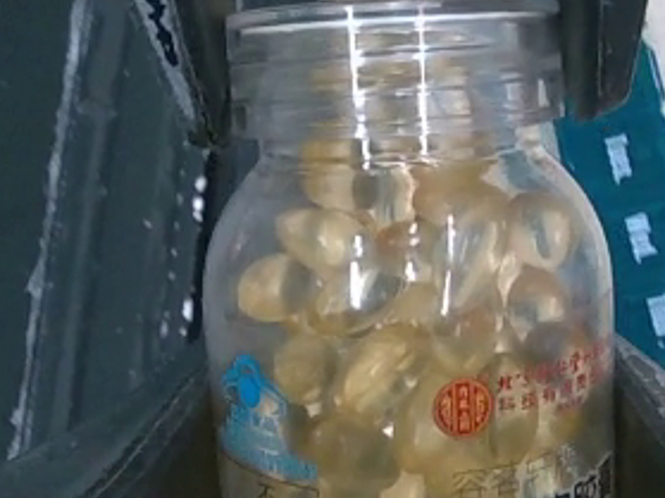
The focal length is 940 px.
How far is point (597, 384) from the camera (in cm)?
11.0
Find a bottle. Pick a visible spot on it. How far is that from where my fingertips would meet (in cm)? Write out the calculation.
Where the fingertips would meet: at (422, 349), depth ≈ 14.9 cm
Bottle: at (408, 294), depth ≈ 10.0 cm
Ahead = object depth - fingertip depth = 10.0 - 14.9 = -4.9 cm
Right of the fingertips ≈ -0.1 cm
Down from the fingertips ≈ -1.2 cm
Distance = sqrt(ahead^2 + right^2 + down^2) = sqrt((-4.9)^2 + (-0.1)^2 + (-1.2)^2) = 5.0 cm
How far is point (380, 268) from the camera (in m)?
0.100
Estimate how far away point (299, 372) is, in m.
0.101
